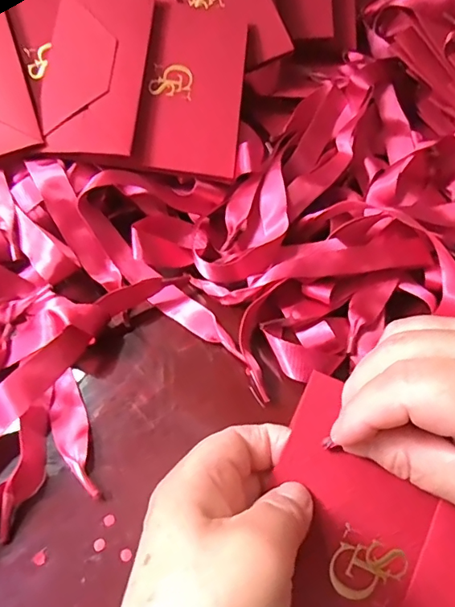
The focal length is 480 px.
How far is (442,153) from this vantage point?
36.8 centimetres

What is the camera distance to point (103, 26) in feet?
1.171

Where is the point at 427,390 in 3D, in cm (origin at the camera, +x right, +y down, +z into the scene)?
(6.7, 2.9, 16.0)

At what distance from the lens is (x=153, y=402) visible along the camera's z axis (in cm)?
28.0

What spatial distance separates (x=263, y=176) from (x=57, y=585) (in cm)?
26.3

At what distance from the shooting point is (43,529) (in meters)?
0.240

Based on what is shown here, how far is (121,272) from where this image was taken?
321mm

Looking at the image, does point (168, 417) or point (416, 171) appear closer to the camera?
point (168, 417)

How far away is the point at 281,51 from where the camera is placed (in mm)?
380

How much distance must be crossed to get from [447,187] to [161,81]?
8.90 inches

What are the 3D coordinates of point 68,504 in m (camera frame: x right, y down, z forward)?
(-0.081, 0.103, 0.247)

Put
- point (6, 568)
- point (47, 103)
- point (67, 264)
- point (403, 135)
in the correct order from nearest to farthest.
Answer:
point (6, 568) → point (67, 264) → point (47, 103) → point (403, 135)

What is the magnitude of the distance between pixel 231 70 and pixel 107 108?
0.098 m

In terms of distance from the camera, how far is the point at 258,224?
1.067 ft

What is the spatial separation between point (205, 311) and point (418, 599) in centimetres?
19.1

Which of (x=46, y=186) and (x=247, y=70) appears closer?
(x=46, y=186)

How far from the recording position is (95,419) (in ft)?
0.889

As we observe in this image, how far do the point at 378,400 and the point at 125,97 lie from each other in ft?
0.907

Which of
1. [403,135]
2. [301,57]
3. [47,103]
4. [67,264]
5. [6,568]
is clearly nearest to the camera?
[6,568]

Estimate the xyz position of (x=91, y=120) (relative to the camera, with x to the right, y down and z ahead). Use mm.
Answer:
(-93, -126, 338)

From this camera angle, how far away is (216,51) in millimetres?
369

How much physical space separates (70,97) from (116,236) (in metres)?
0.106

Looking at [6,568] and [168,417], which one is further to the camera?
[168,417]
